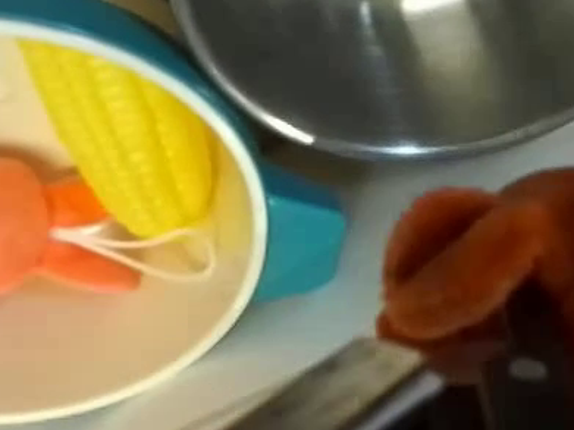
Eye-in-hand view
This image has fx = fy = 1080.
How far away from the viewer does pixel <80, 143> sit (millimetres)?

Around 275 millimetres.

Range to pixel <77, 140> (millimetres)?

About 275 millimetres from the camera.

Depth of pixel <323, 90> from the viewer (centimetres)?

The camera is 24 centimetres from pixel <323, 90>.

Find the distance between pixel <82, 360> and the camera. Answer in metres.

It's 0.29 metres away.

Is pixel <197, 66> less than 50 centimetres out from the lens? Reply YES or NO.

YES

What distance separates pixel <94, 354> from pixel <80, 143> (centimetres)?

Close to 5 centimetres.

